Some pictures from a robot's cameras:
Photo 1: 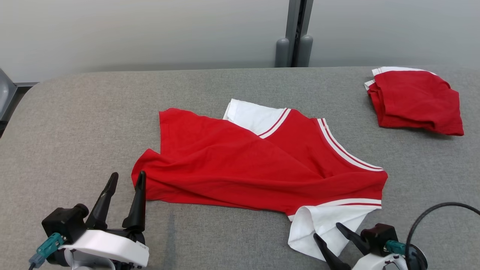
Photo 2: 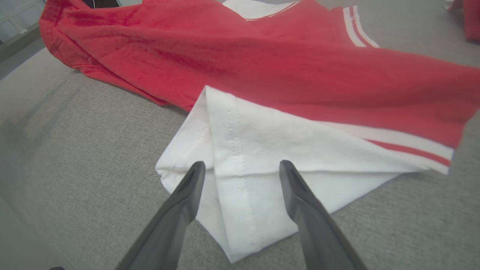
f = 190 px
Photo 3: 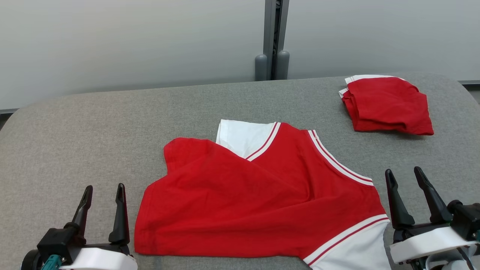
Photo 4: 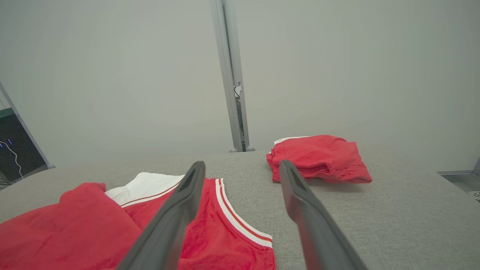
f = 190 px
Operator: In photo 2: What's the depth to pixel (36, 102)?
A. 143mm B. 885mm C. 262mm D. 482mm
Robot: C. 262mm
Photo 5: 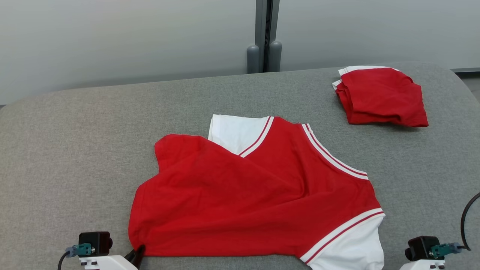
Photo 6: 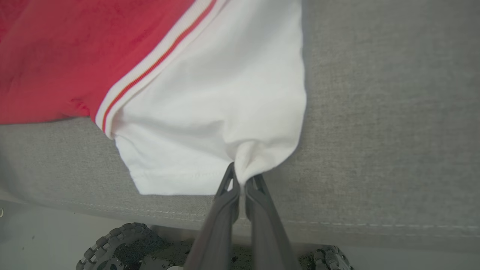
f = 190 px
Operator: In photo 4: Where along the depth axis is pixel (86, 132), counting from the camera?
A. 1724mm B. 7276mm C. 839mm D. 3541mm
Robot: C. 839mm
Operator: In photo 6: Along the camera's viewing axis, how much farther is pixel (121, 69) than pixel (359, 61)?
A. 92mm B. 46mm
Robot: B. 46mm
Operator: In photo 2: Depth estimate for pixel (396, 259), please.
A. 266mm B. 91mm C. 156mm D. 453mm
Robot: B. 91mm
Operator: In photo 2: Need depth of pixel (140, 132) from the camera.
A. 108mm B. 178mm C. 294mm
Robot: B. 178mm
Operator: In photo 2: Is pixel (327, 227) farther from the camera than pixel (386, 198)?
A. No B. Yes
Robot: A. No
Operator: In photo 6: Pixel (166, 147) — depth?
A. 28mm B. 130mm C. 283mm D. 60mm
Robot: B. 130mm
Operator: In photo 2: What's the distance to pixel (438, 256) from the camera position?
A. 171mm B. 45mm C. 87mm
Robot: C. 87mm
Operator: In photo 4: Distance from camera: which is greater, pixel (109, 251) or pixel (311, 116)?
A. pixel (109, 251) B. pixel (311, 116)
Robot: B. pixel (311, 116)
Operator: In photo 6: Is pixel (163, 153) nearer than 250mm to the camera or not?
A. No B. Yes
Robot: B. Yes
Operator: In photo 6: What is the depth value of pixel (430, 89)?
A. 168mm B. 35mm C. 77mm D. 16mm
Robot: C. 77mm
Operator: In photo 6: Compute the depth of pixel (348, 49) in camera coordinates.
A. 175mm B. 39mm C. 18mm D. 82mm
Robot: D. 82mm
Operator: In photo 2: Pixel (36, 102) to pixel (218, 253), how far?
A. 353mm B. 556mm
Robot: A. 353mm
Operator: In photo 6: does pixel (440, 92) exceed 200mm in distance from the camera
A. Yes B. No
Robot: B. No
